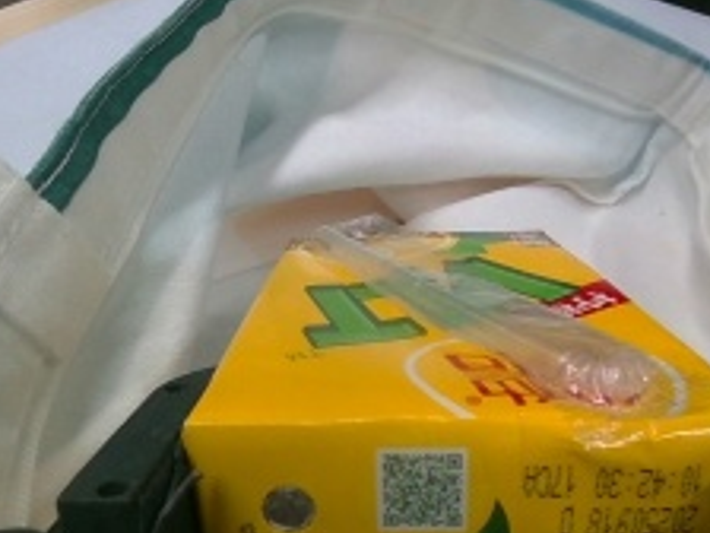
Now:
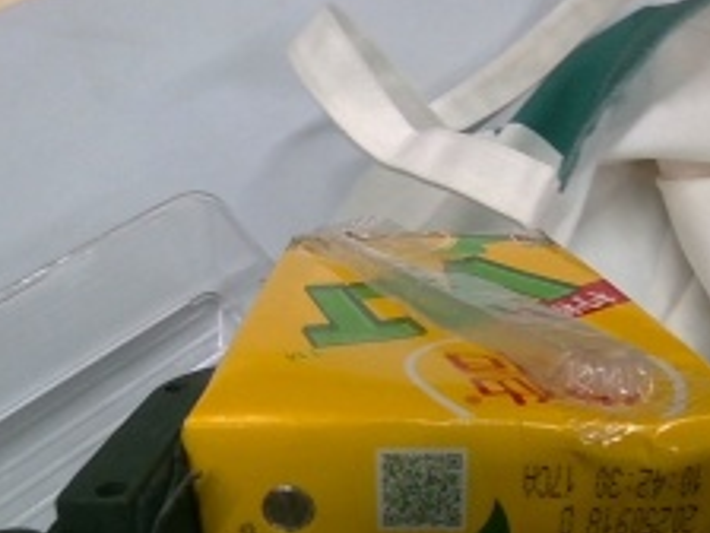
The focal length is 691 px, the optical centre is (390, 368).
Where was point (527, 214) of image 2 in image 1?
out of view
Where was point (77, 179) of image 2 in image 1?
out of view
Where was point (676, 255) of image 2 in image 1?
hidden
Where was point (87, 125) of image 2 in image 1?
out of view
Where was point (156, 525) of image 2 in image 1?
on the gripper
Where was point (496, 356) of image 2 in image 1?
moved
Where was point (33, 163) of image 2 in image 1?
out of view
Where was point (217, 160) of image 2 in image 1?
out of view
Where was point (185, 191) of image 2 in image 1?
out of view
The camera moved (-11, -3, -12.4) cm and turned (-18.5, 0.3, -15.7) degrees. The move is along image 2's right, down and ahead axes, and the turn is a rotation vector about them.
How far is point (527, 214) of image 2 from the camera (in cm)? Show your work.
Match in image 1: out of view, so can't triangulate
Depth by eye ≈ 22.6 cm
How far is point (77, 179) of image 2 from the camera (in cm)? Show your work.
Match in image 1: out of view, so can't triangulate
Depth by eye ≈ 30.9 cm
